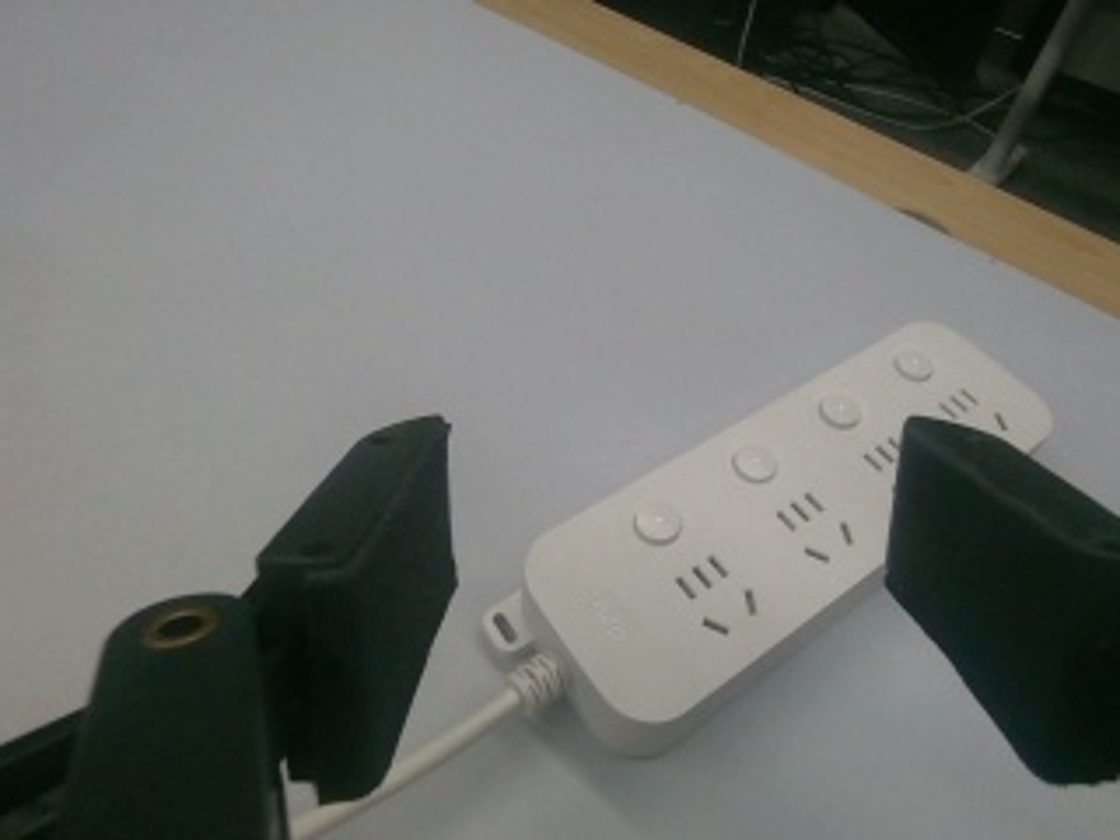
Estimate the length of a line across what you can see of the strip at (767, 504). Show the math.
Real size ≈ 6.3 cm
Endpoints: (713, 438), (841, 595)
Size in pixels = √((841 - 713)² + (595 - 438)²) = 203 px
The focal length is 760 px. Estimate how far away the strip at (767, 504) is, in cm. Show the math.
Depth = focal length · real size / size in pixels = 760 · 6.3 / 203 = 23.6 cm
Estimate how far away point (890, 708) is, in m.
0.24
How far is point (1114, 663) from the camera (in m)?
0.07
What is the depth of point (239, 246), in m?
0.34
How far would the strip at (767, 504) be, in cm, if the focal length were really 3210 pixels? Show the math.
Depth = focal length · real size / size in pixels = 3210 · 6.3 / 203 = 99.6 cm
